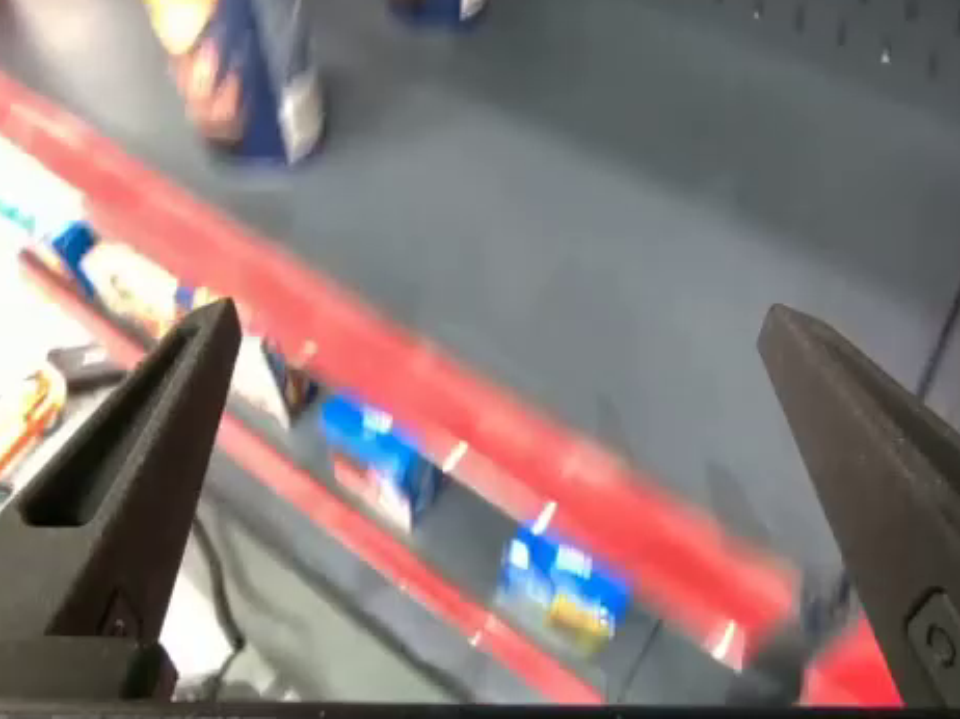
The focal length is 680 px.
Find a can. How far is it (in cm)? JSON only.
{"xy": [225, 13], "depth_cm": 27.3}
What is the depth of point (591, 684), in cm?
61.2
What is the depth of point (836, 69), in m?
0.394
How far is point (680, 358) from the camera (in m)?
0.292
